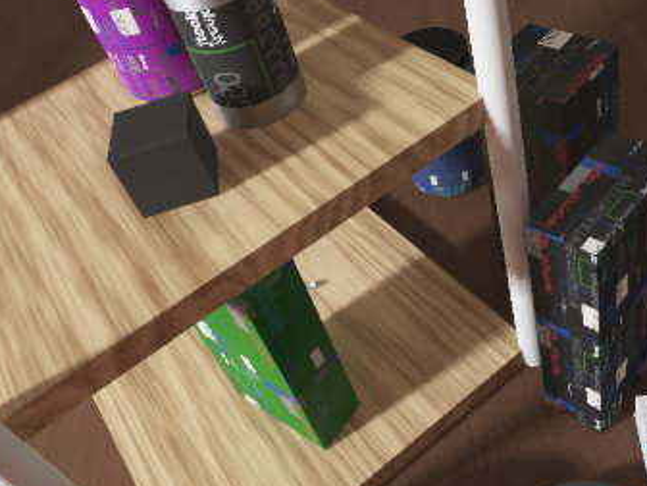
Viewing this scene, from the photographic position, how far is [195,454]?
540mm

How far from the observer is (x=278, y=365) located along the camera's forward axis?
0.436 metres

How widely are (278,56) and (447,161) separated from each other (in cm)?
29.1

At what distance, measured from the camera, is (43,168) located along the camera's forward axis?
0.423 m

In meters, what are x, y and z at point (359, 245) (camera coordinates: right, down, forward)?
(0.032, 0.002, 0.634)

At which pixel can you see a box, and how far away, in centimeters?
(282,355), 43.6 centimeters

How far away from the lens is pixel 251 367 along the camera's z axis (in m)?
0.478

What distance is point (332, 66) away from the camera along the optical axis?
16.37 inches

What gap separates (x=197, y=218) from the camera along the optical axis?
355 mm

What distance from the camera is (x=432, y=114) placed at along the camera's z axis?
36.0 centimetres

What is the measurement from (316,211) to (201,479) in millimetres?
272

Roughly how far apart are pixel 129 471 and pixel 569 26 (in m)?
0.646

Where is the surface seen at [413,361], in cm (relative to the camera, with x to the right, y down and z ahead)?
(6.7, 8.7, 53.8)

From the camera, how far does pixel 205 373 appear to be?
587mm
